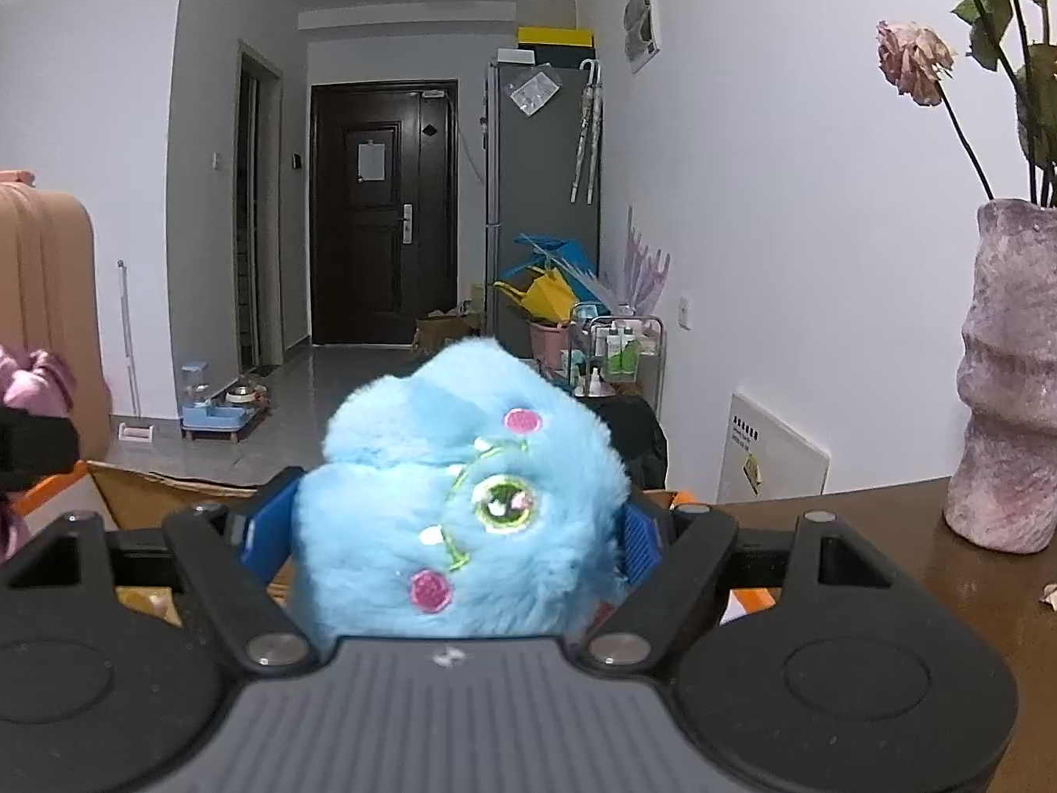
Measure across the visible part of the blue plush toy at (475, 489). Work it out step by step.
Real size ≈ 6.9 cm
Endpoints: (297, 499), (627, 482)
Size in pixels = √((627 - 297)² + (499 - 482)²) = 330 px
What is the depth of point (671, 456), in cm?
166.6
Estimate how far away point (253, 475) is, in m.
2.250
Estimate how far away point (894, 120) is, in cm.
63.0
